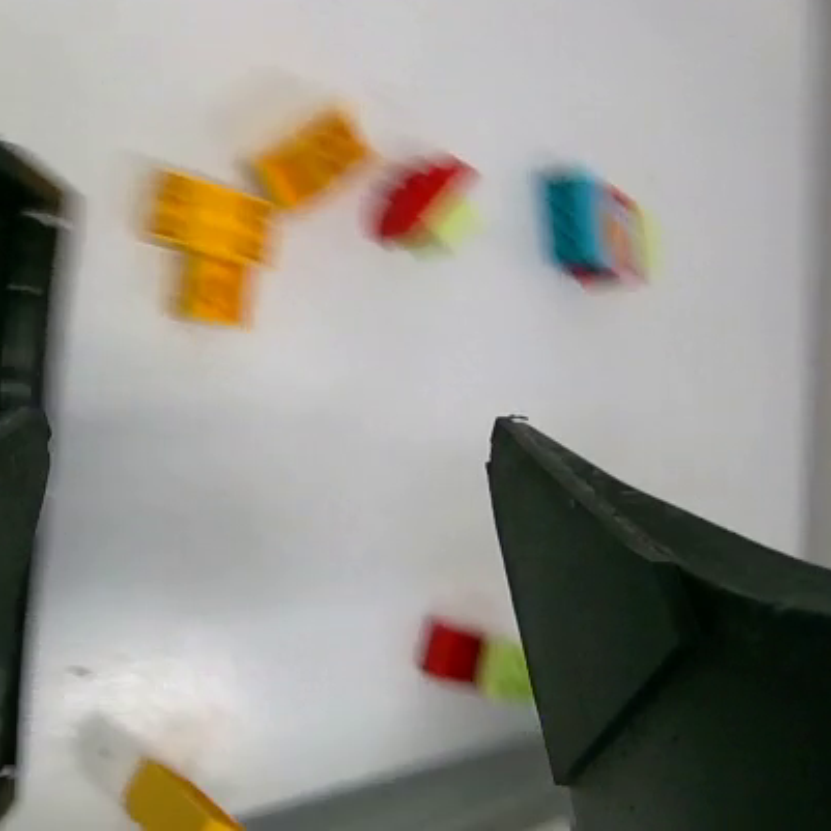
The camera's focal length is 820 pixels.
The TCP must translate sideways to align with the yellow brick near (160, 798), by 5.3 centimetres left.
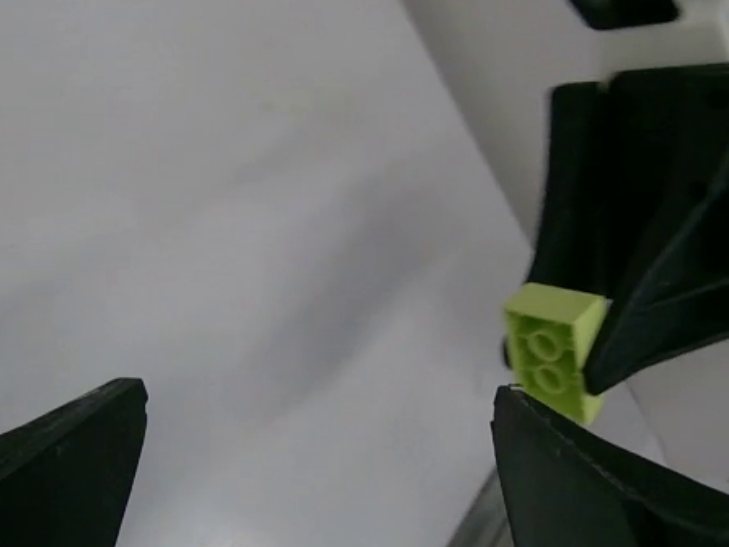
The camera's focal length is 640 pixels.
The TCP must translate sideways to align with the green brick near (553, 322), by 8.2 centimetres right.
